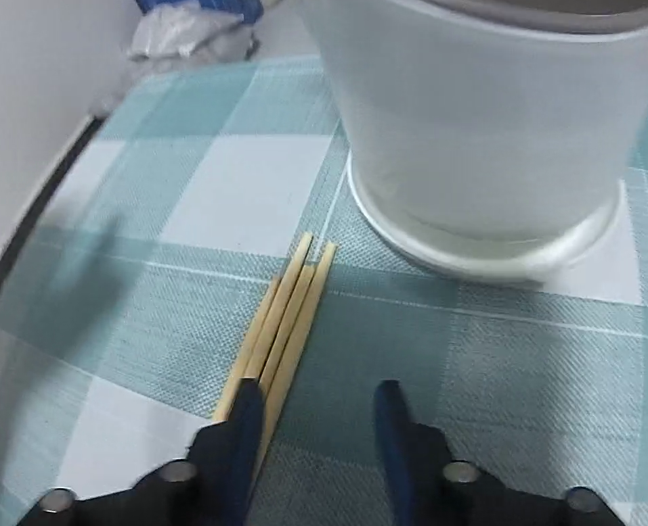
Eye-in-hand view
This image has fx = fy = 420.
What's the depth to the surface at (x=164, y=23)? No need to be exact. Approximately 0.98 metres
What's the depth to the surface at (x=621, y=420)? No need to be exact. Approximately 0.10 metres
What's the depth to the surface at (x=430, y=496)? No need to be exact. Approximately 0.07 metres
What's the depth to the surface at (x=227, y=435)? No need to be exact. Approximately 0.09 metres
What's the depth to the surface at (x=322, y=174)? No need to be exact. Approximately 0.18 metres
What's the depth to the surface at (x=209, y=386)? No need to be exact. Approximately 0.14 metres
